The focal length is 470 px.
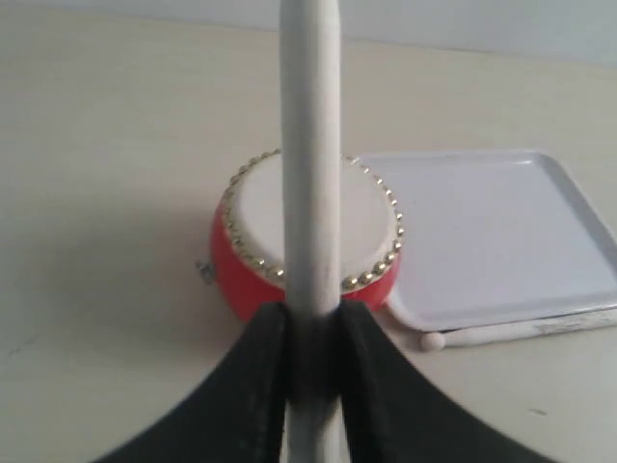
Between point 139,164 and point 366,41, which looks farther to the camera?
point 366,41

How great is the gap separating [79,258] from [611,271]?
1.568 feet

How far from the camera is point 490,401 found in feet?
1.19

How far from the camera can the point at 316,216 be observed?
4.26 inches

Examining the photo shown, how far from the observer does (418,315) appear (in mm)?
394

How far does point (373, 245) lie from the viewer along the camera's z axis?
30.2cm

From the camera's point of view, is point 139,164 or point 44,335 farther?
point 139,164

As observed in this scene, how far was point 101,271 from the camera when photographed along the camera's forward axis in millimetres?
377

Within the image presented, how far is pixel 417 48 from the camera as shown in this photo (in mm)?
651

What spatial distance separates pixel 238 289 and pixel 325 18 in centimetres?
23.3

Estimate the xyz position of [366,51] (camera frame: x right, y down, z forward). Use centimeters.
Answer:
(7.9, -20.9, 62.8)

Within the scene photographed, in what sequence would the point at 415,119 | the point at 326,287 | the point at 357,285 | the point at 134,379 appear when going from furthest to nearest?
1. the point at 415,119
2. the point at 134,379
3. the point at 357,285
4. the point at 326,287

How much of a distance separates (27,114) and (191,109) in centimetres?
15.5

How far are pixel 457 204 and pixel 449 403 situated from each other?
427 millimetres

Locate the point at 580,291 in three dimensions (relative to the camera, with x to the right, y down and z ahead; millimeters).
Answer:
(249, 74, 436)

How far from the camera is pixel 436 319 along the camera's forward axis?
39.5 centimetres

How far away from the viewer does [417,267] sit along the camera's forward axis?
0.42m
